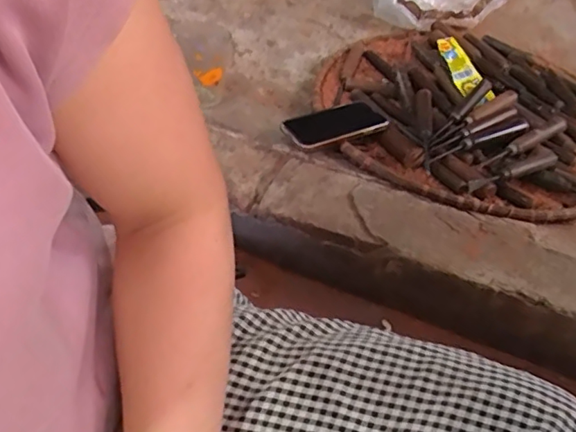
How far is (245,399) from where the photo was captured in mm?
378

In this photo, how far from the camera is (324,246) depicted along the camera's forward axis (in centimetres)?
66.7

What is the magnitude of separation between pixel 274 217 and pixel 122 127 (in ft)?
1.388

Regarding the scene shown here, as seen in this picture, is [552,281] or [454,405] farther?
[552,281]

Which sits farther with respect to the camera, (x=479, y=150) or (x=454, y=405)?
(x=479, y=150)

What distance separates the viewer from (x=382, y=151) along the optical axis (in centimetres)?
75.5

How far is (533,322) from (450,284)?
100 millimetres

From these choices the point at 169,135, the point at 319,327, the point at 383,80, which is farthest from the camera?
the point at 383,80

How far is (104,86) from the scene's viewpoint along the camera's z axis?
0.235 m

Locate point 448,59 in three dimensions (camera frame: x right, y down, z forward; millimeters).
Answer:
(261, -255, 867)

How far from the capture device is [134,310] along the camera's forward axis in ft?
1.100

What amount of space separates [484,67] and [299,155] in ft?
1.395

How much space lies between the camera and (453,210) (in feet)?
2.202

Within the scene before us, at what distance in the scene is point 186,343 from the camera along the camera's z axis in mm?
324

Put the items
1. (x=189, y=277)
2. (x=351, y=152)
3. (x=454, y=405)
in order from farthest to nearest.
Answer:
(x=351, y=152) > (x=454, y=405) > (x=189, y=277)

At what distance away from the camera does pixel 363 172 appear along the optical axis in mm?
709

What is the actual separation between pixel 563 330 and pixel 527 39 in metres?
0.671

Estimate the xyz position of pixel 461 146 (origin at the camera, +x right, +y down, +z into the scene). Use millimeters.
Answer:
(240, -96, 740)

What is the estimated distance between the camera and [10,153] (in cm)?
17.6

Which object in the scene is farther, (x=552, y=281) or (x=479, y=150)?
(x=479, y=150)

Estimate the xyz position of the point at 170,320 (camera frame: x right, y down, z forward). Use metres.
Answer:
(-0.067, 0.060, 0.322)

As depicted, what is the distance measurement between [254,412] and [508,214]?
17.63 inches

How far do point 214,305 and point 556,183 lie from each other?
1.944 ft
